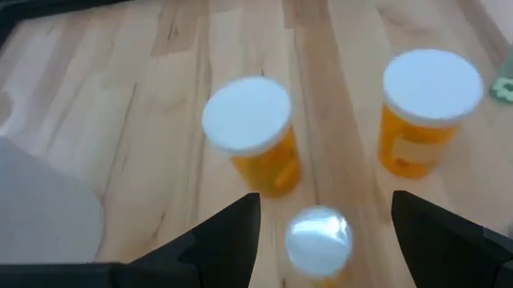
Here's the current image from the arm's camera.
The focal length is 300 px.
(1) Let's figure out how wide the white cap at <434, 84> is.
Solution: 4 centimetres
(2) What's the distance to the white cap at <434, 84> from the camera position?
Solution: 14 centimetres
